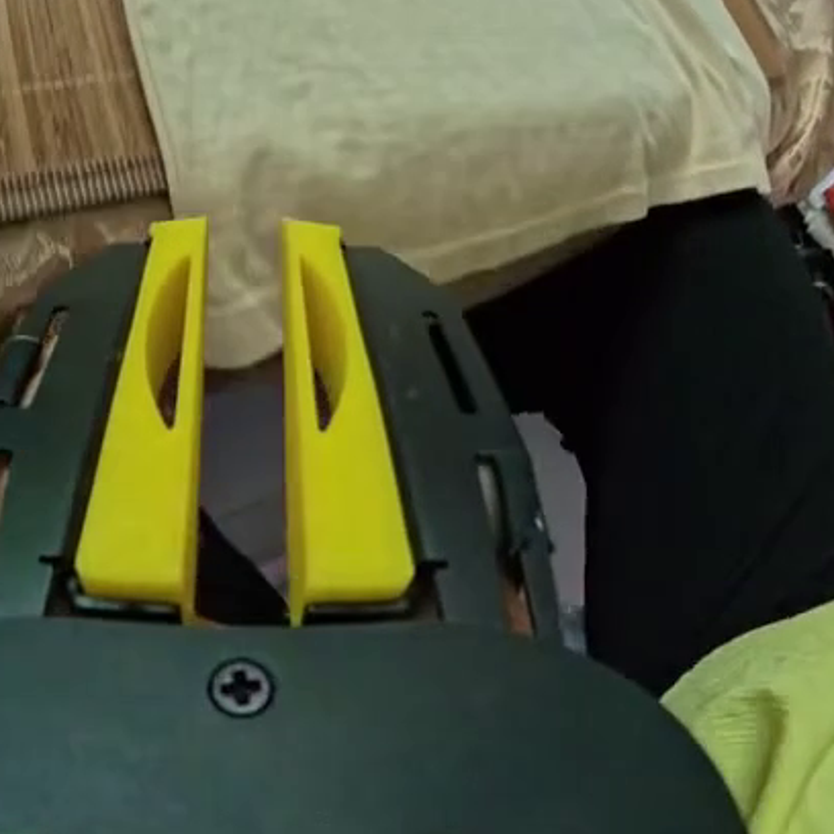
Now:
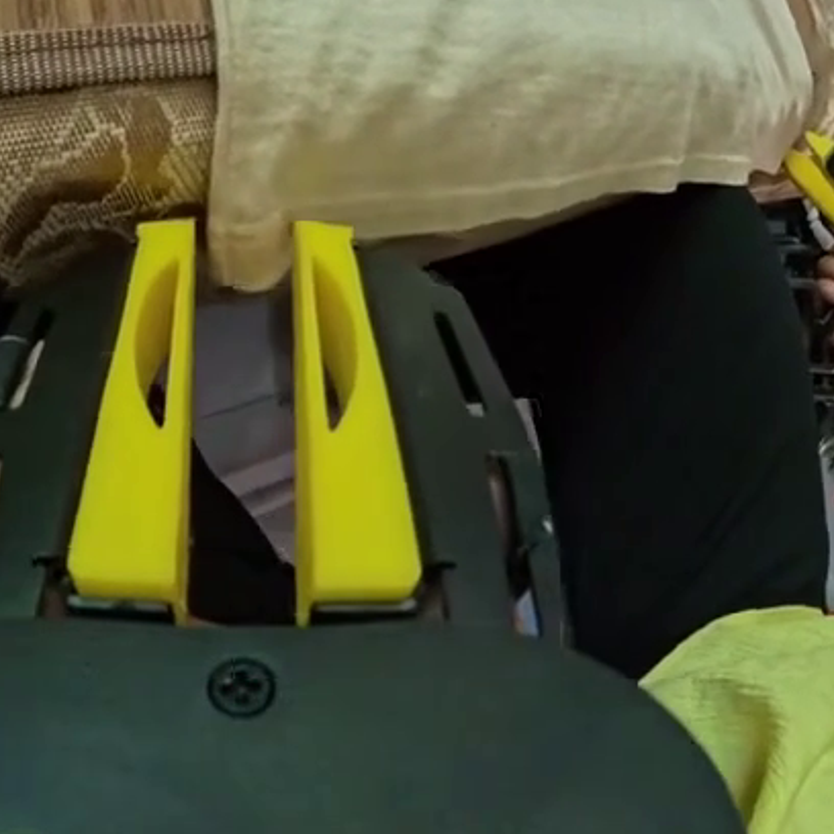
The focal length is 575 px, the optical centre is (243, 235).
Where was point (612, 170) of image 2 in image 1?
[568, 210]
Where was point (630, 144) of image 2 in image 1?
[580, 181]
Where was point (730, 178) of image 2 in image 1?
[700, 190]
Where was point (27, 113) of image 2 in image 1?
out of view
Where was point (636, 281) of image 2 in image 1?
[630, 320]
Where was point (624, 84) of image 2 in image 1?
[558, 135]
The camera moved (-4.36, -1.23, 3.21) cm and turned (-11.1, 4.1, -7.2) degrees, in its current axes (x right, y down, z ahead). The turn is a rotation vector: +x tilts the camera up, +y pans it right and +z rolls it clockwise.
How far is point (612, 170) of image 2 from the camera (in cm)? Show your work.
In image 1: (568, 210)
Lens distortion: too large to triangulate
Depth ≈ 33.4 cm
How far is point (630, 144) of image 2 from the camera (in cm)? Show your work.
In image 1: (580, 181)
Lens distortion: too large to triangulate
Depth ≈ 32.4 cm
